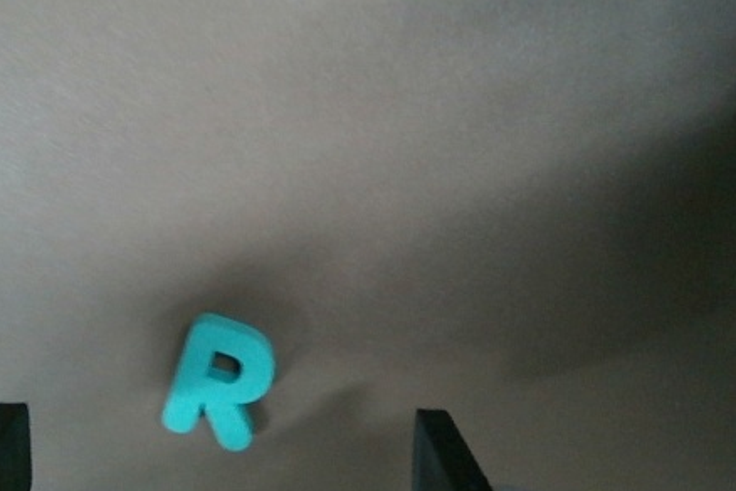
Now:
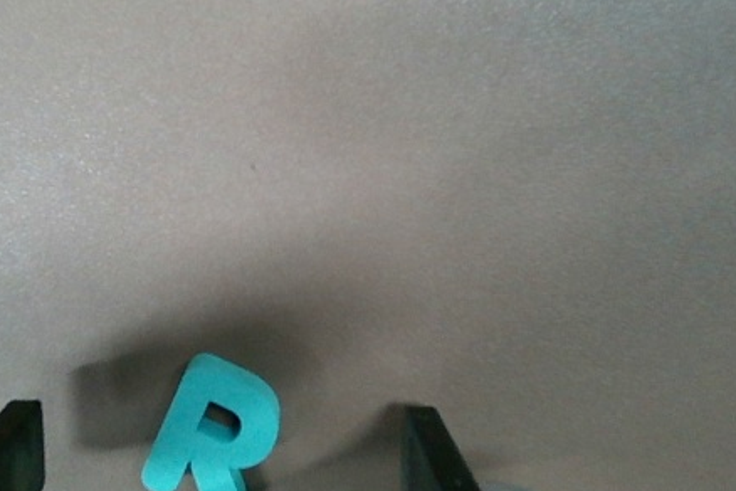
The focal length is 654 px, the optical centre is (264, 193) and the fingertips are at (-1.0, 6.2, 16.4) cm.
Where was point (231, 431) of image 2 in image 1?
[234, 374]
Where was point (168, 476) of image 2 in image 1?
[184, 417]
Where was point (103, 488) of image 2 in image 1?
[124, 424]
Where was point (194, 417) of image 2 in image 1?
[202, 366]
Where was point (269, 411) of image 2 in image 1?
[266, 355]
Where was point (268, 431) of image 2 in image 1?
[266, 372]
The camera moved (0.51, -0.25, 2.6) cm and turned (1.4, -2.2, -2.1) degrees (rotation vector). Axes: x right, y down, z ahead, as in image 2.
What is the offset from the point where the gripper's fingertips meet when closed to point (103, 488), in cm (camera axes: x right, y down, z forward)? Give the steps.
Match in image 1: (124, 424)
Lens distortion: small
Corrected for the turn = (124, 424) rotated by (-1.4, 2.2, 2.1) degrees = (140, 435)
Shift in y = 435 - 488 = -53 px
Pixels from centre = 435 - 193 = 242 px
Depth = (focal length * move down - pixels from centre * move ahead) / shift = (654 * (-0.25) - 242 * 2.6) / (-53) = (-163.5 - 629.2) / (-53) = -792.7 / (-53) = 15.0 cm
Right of the camera = (x - centre x) * depth / focal length = (103 - 264) * 15.0 / 654 = -3.7 cm
Down from the camera = (y - centre y) * depth / focal length = (488 - 193) * 15.0 / 654 = 6.8 cm
Offset = (right, down, depth) - fingertips = (-3.7, 6.8, 15.0) - (-1.0, 6.2, 16.4) = (-2.7, 0.6, -1.4) cm
Between the fingers? maybe
